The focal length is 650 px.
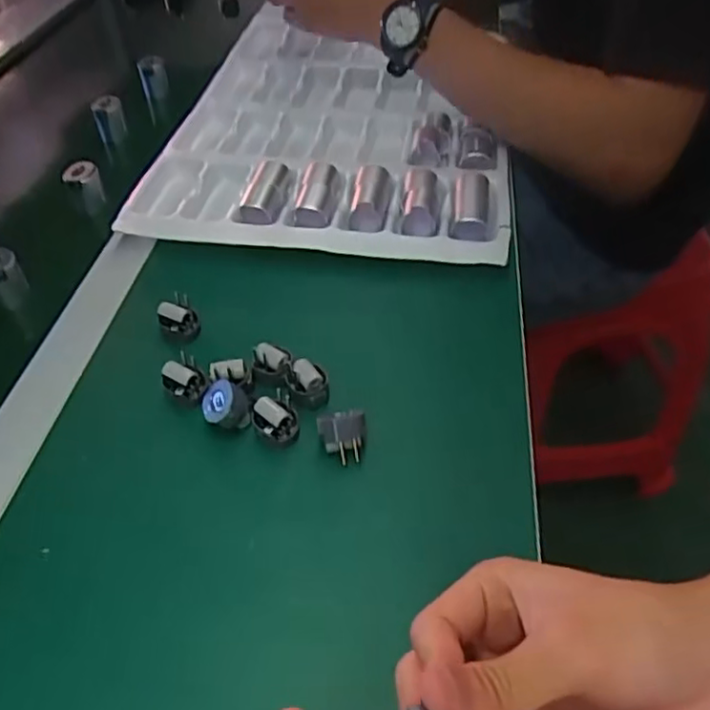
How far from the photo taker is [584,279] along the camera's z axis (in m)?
0.808

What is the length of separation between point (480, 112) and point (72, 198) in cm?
36.3

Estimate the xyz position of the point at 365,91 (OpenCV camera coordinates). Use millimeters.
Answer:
(11, -292, 729)

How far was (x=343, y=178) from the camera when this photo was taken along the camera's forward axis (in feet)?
1.923

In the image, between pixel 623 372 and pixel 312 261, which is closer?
pixel 312 261

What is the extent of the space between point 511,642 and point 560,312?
2.146 feet

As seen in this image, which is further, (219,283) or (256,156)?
(256,156)

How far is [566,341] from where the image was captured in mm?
915

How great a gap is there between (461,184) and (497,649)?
38.7 cm

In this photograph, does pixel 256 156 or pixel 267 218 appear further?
pixel 256 156

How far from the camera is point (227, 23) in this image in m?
1.038

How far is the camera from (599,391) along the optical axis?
49.77 inches

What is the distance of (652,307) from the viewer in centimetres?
91.2

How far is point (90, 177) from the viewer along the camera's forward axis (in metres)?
0.576

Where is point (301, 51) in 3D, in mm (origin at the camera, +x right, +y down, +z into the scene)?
(-58, -329, 715)

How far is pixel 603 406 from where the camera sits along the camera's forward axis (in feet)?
4.163

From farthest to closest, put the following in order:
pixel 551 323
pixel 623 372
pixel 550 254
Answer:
pixel 623 372, pixel 551 323, pixel 550 254

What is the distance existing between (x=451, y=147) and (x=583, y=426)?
0.827 metres

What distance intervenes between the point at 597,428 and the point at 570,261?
0.595 m

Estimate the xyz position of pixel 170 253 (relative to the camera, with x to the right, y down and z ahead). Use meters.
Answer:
(-0.147, -0.081, 0.523)

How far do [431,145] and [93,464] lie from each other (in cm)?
39.6

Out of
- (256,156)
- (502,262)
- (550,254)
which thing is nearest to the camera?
(502,262)

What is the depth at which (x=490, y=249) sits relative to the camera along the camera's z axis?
496 millimetres
